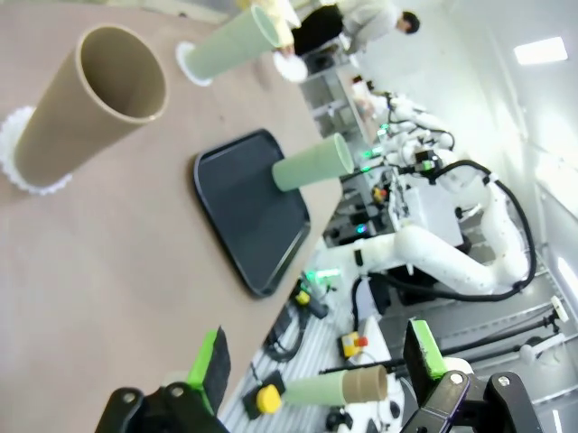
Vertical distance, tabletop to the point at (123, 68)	130 millimeters.
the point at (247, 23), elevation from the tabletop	144 millimeters.
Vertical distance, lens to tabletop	313 millimeters.
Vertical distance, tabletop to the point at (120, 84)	117 millimeters.
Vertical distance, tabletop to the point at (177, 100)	0 millimeters.
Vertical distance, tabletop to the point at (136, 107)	127 millimeters.
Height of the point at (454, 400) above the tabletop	305 millimeters.
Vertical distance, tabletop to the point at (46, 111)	105 millimeters.
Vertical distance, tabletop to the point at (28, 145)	53 millimeters.
